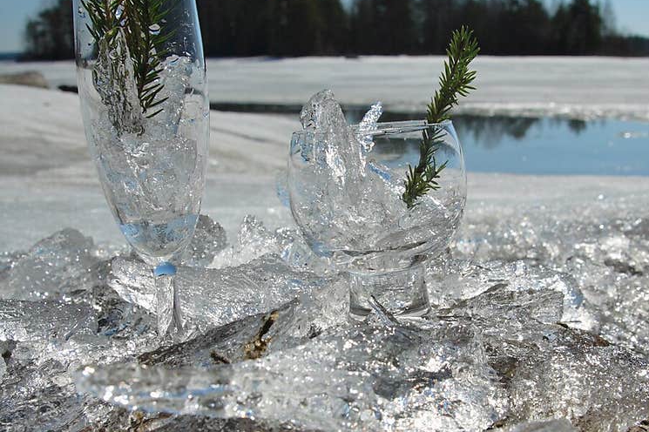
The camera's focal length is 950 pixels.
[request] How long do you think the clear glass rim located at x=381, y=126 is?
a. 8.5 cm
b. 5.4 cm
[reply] a.
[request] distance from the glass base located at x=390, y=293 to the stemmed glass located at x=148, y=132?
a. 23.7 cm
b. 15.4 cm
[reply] b.
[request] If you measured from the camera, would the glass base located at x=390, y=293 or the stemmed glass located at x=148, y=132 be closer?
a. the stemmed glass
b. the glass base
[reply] a.
